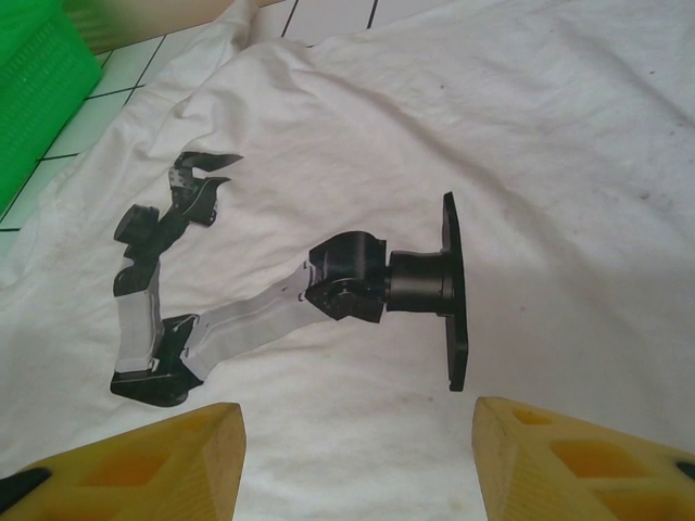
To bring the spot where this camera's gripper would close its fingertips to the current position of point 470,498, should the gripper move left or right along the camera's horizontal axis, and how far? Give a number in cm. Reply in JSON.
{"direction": "right", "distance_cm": 5.2}

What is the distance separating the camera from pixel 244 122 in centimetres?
39.0

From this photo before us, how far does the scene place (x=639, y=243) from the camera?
0.21 metres

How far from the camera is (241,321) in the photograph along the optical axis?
10.90 inches

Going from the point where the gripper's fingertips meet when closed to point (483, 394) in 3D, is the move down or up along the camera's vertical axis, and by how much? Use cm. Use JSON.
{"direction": "down", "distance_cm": 2.8}

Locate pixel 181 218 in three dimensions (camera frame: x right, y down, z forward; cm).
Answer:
(-13.6, -3.8, 35.2)

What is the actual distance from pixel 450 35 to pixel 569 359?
27.4 centimetres

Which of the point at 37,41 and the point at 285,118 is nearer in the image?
the point at 285,118

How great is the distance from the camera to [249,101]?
0.40m

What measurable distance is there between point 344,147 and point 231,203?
10.0 cm

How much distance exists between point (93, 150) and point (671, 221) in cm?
48.5

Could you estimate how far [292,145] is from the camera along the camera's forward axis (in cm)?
35.0

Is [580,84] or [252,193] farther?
[252,193]

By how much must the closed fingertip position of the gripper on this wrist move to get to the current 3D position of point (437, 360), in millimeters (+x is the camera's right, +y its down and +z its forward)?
(45, 15, 129)

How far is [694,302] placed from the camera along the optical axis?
0.19 meters

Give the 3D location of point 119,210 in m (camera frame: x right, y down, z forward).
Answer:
(-0.211, -0.051, 0.396)

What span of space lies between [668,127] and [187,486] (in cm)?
29.1

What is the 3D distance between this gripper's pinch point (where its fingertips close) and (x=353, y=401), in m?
0.14

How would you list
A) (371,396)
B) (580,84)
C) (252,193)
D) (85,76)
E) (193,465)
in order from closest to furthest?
(193,465) → (371,396) → (580,84) → (252,193) → (85,76)

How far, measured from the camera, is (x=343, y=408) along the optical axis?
22.7 cm

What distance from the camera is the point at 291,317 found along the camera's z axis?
26.5 cm

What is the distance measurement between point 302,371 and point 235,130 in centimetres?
24.5

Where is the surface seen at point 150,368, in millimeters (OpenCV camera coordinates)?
(-132, 69, 286)

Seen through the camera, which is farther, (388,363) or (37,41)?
(37,41)

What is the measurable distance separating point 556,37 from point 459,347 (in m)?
0.24

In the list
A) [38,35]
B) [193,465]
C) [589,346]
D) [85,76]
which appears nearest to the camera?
[193,465]

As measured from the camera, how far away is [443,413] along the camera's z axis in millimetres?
209
